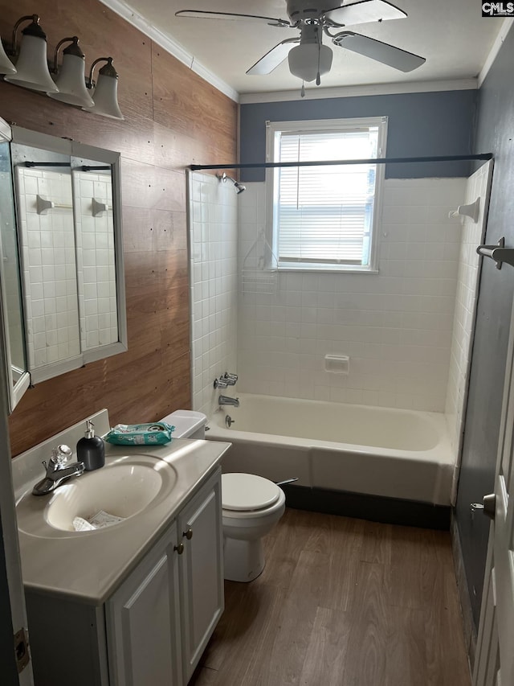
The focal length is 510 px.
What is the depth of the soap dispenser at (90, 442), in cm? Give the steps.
Edges: (90, 420), (90, 471)
Physical size ≈ 18.3 cm
Apparent size = 471 - 420 = 51 px
Distance = focal length * physical size / apparent size = 510 * 18.3 / 51 = 183.0 cm
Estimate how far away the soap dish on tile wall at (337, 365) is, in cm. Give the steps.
Edges: (324, 364), (349, 364)
Physical size ≈ 18.8 cm
Apparent size = 349 - 324 = 25 px
Distance = focal length * physical size / apparent size = 510 * 18.8 / 25 = 383.5 cm
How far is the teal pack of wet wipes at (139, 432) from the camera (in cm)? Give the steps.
Edges: (104, 435), (172, 434)
Physical size ≈ 27.1 cm
Apparent size = sqrt((172 - 104)^2 + (435 - 434)^2) = 68 px
Distance = focal length * physical size / apparent size = 510 * 27.1 / 68 = 203.2 cm
